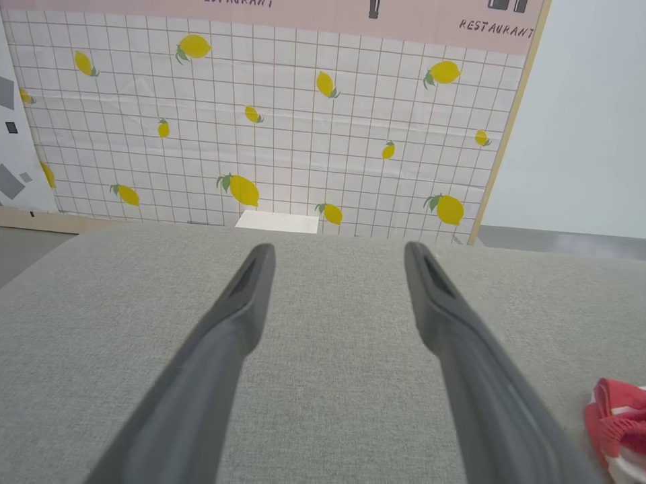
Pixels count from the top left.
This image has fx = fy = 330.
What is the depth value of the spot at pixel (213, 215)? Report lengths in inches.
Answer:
37.6 inches
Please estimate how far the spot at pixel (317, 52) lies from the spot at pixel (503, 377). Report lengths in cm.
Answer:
81.1 centimetres
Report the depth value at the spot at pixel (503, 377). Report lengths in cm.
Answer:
6.3 centimetres
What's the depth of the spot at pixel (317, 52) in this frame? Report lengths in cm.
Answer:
72.9 centimetres
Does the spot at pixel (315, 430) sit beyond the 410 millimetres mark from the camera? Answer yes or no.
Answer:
No
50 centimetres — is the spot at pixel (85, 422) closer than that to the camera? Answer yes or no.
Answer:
Yes
